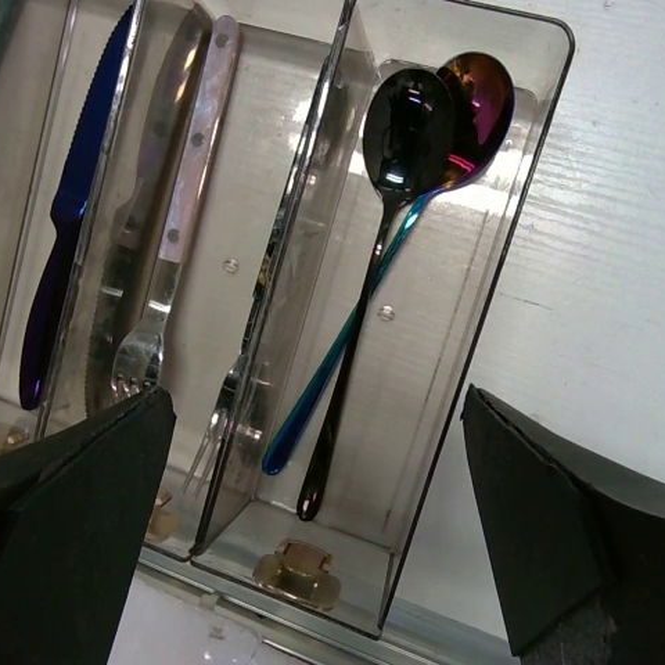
Along the approach axis only, how far from the fingertips to the dark spoon at pixel <409, 125> (m)? Round it. Format: JSON
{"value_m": 0.12}
From the wrist camera, does the dark spoon at pixel <409, 125> show up left or right of the gripper? Format: JSON
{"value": "right"}
Going 0.033 m along the direction the fingers point: short of the silver fork at pixel <137, 366> still? Format: JSON
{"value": true}
For the silver fork at pixel <137, 366>, what's the left/right correction for the gripper (m)? Round it. Format: JSON Positive means left.
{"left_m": 0.09}
